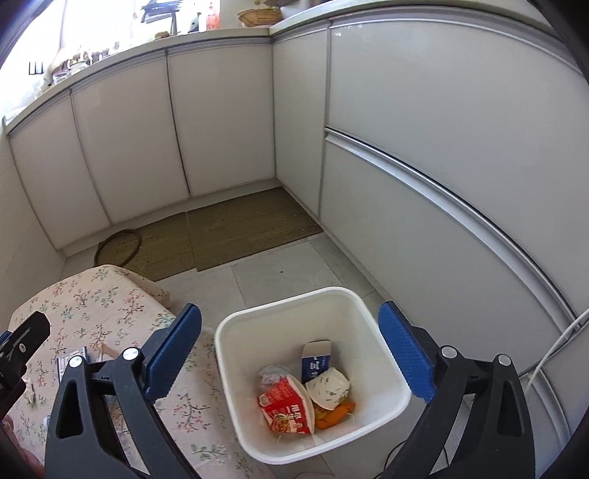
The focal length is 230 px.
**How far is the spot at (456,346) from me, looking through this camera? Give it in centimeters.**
34.1 centimeters

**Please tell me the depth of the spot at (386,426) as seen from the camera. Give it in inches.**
14.3 inches

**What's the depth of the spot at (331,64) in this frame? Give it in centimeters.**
43.0 centimeters

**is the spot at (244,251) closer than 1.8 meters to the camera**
Yes

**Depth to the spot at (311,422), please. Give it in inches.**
14.0 inches

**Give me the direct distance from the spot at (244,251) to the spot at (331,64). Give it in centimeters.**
65.2 centimeters

